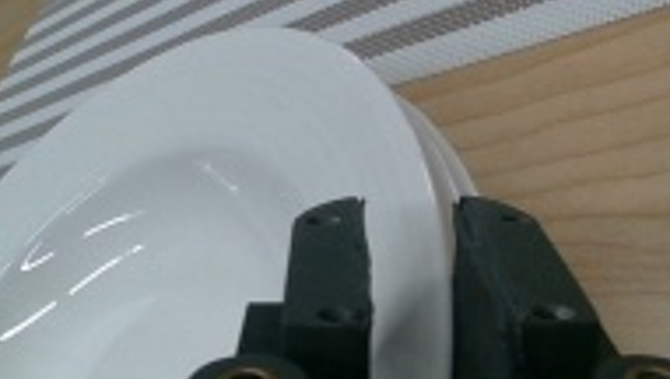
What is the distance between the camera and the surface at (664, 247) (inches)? 5.9 inches, roughly.
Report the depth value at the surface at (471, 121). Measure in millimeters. It's 201 millimeters away.
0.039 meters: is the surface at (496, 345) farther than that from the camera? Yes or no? yes
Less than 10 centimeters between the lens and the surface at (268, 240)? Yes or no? no
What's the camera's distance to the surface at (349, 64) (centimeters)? About 15.1 centimeters from the camera.
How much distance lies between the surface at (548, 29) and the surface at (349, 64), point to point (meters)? They're about 0.075 meters apart.
